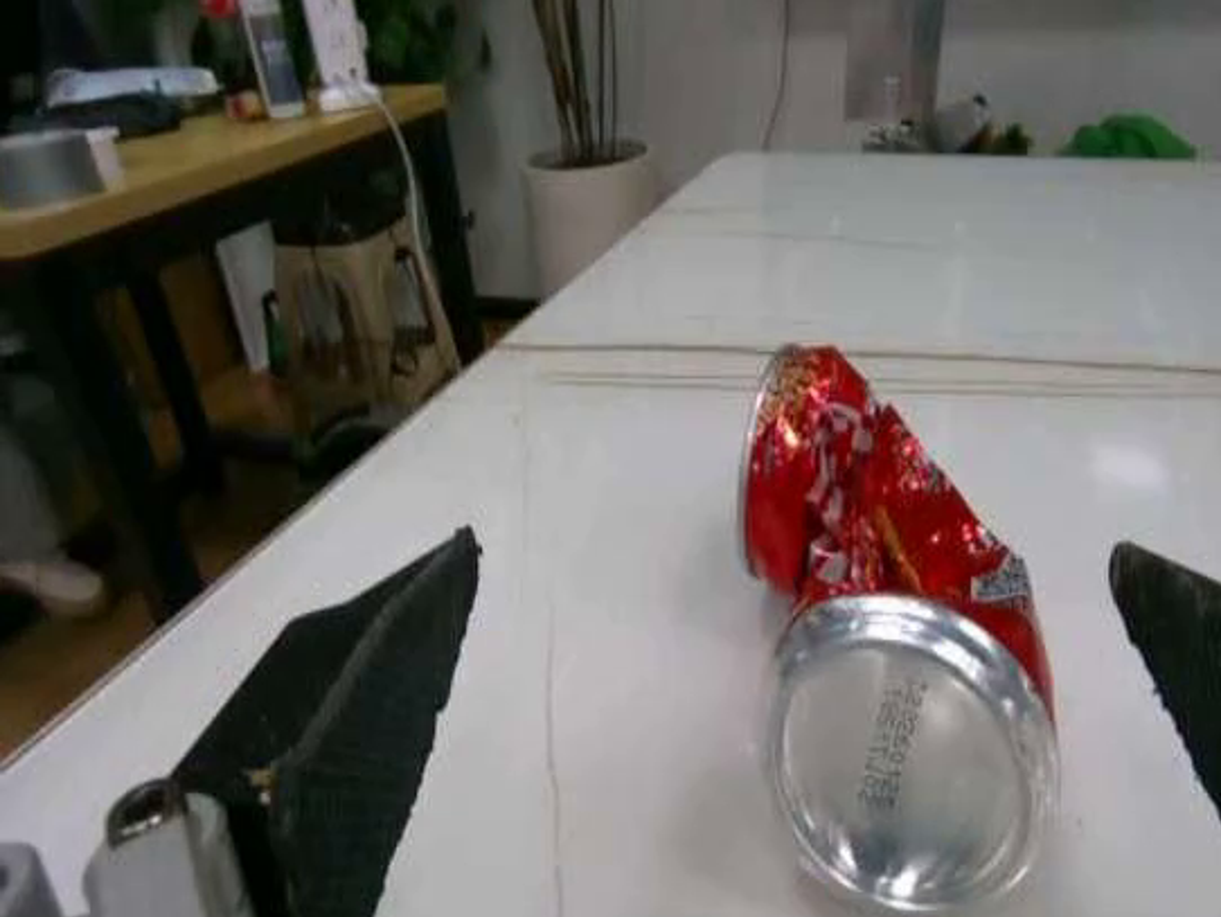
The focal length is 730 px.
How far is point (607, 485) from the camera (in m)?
0.272
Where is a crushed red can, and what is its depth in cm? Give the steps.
Location: (913, 733)
Endpoints: (782, 638), (1035, 607)
Size in the image = √((1035 − 782)² + (638 − 607)²) = 255 px
Actual size ≈ 4.7 cm
Depth = focal length × actual size ÷ size in the image = 730 × 4.7 ÷ 255 = 13.5 cm
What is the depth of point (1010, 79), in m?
1.997
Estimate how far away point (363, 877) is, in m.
0.083
